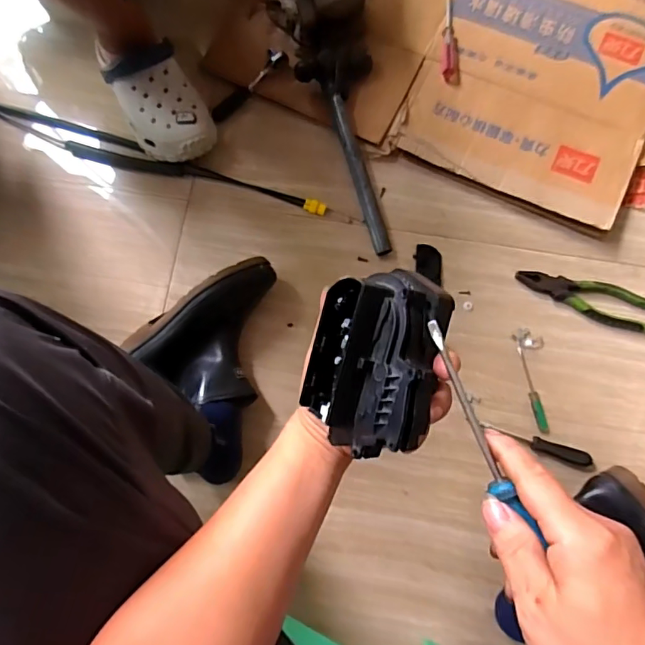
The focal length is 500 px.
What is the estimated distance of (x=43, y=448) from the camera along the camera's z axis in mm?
287

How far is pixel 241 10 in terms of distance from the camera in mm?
849

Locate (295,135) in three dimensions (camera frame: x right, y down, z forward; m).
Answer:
(-0.044, -0.299, 0.799)

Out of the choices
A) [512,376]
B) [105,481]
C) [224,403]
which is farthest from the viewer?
[512,376]

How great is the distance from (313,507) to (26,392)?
0.21 m

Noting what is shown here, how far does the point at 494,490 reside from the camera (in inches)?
11.56

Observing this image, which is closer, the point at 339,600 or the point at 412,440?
the point at 412,440

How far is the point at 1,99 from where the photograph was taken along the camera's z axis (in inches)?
33.96

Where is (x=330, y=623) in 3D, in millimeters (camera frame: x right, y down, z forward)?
(11, 412, 682)

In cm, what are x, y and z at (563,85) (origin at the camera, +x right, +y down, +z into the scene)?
(38.4, -37.7, 79.7)

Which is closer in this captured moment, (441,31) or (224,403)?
(224,403)

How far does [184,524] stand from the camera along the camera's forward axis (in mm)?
362

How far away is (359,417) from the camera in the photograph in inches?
13.30

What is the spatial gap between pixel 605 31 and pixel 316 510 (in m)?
0.88

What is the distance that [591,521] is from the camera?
251 mm

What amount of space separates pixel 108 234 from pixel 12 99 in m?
0.34

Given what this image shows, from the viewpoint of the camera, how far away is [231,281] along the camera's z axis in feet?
2.22

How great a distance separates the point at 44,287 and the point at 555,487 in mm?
777

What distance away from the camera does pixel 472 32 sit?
2.692 ft

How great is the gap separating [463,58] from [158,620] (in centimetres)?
85.9

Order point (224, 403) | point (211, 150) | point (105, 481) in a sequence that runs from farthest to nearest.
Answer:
point (211, 150) → point (224, 403) → point (105, 481)

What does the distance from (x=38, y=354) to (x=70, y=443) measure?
5.8 cm

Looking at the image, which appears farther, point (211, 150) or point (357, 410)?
point (211, 150)
